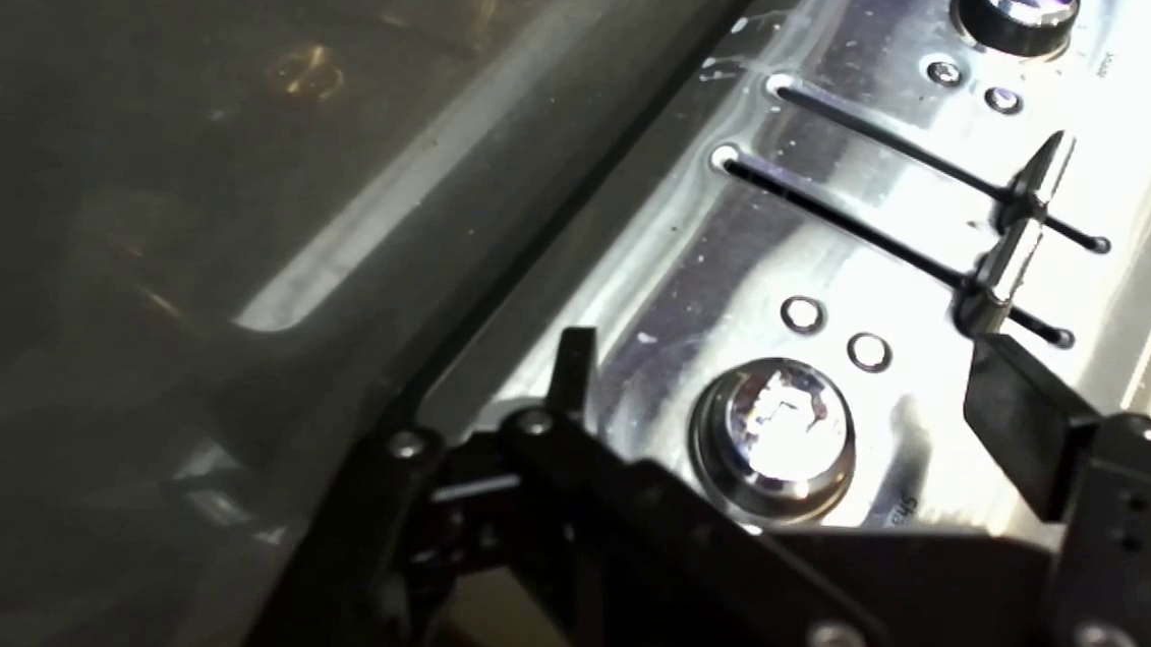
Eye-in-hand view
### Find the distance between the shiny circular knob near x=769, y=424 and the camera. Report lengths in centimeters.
It's roughly 17.9 cm from the lens.

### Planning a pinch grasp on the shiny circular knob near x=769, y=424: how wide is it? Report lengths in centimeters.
Looks like 3.8 cm.

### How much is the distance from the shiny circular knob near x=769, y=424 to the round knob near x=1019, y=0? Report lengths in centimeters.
About 16.7 cm apart.

